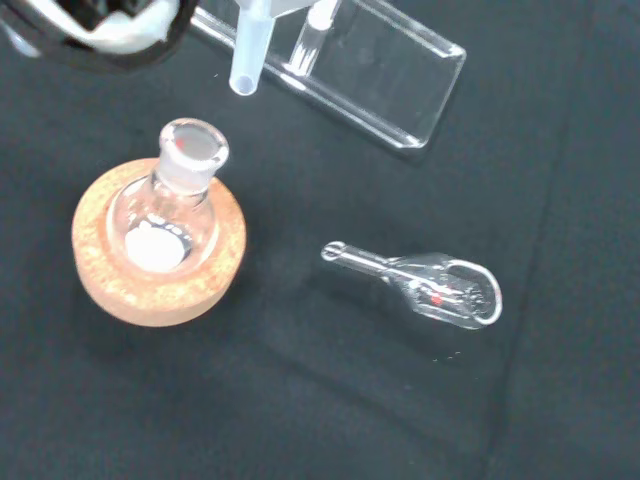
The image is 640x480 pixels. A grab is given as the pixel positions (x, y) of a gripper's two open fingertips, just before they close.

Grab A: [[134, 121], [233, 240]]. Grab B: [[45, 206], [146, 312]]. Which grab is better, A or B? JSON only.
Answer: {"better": "A", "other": "slips"}

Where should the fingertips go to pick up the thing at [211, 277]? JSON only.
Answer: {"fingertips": [[87, 159], [261, 228]]}

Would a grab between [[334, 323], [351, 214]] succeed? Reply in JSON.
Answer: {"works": false, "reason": "off_balance"}

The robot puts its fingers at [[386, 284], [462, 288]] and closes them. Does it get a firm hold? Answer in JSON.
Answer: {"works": false, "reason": "too_narrow"}

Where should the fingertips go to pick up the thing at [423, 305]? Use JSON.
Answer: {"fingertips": [[405, 321], [412, 243]]}

